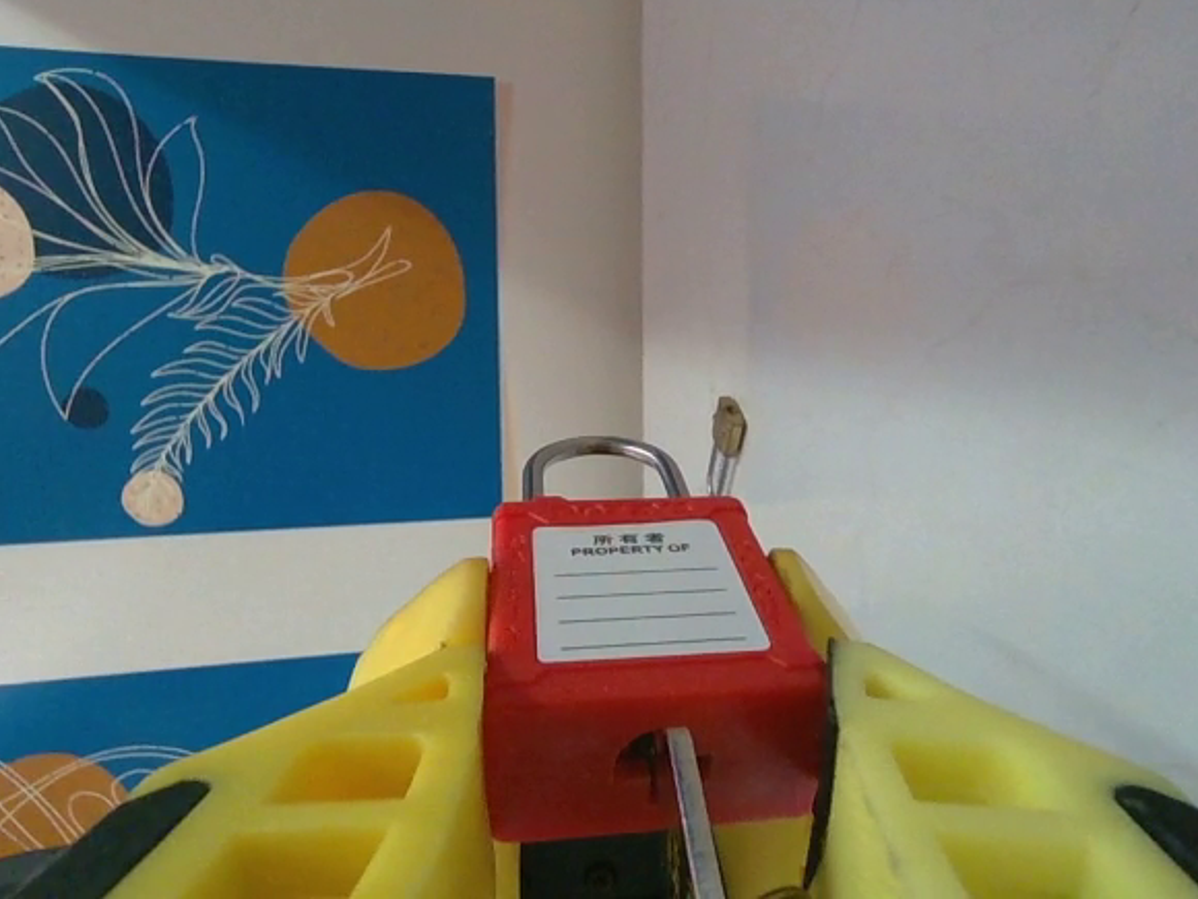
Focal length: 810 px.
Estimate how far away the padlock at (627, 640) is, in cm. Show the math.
Real size ≈ 3.5 cm
Opposite edges: (488, 640), (806, 640)
Size in the image = 806 − 488 = 318 px
Distance = focal length × real size / size in the image = 810 × 3.5 / 318 = 8.9 cm
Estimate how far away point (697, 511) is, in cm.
11.5
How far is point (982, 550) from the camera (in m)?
0.279
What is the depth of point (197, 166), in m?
0.686
